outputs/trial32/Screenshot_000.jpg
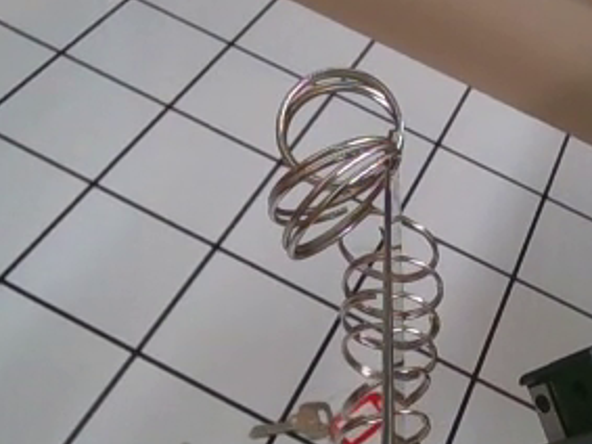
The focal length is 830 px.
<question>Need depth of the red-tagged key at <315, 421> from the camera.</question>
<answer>511 mm</answer>
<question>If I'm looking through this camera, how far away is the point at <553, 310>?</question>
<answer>605 mm</answer>
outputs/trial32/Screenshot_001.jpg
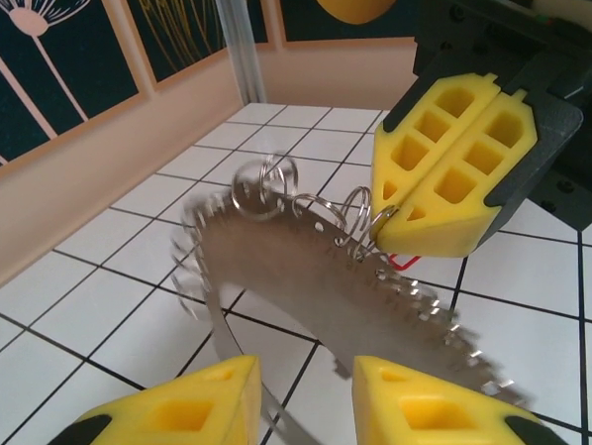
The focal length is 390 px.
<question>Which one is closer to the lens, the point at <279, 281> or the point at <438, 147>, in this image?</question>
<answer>The point at <438, 147></answer>
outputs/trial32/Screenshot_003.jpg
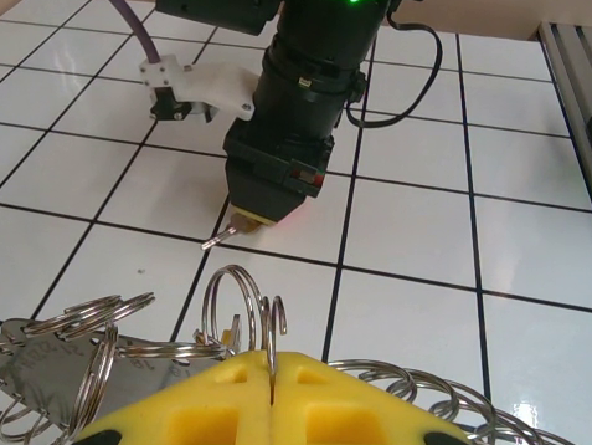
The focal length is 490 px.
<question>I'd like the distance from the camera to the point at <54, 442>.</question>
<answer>278 mm</answer>
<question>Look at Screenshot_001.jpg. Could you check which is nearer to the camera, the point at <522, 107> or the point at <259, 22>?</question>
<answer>The point at <522, 107></answer>
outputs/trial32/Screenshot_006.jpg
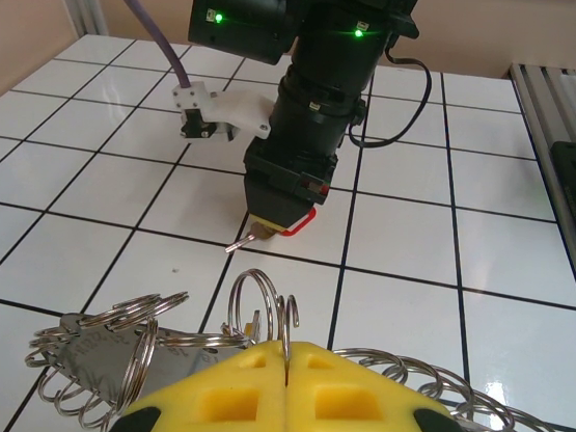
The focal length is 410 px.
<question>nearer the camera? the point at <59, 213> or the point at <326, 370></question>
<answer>The point at <326, 370></answer>
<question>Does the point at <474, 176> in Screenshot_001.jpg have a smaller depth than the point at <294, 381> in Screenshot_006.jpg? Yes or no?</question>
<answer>No</answer>
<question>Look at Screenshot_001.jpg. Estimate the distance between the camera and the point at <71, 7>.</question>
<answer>542 mm</answer>
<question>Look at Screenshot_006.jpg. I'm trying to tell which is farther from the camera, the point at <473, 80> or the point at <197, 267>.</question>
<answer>The point at <473, 80></answer>
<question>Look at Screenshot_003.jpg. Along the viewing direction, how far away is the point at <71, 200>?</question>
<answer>405 mm</answer>
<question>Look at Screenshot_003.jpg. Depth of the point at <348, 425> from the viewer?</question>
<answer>75 mm</answer>
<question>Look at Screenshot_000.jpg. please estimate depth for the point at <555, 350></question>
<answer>583 mm</answer>
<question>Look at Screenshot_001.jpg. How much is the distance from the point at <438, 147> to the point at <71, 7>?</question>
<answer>606 mm</answer>
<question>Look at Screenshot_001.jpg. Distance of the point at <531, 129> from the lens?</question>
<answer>123 mm</answer>
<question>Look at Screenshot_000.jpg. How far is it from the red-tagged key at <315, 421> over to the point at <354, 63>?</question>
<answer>359 mm</answer>
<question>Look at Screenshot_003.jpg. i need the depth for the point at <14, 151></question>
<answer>443 mm</answer>
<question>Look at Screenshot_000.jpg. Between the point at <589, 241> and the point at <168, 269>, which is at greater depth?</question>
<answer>The point at <589, 241></answer>
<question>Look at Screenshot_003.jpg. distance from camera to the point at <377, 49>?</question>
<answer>588 mm</answer>
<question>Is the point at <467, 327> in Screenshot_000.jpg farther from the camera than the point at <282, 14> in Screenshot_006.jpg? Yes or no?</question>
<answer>Yes</answer>
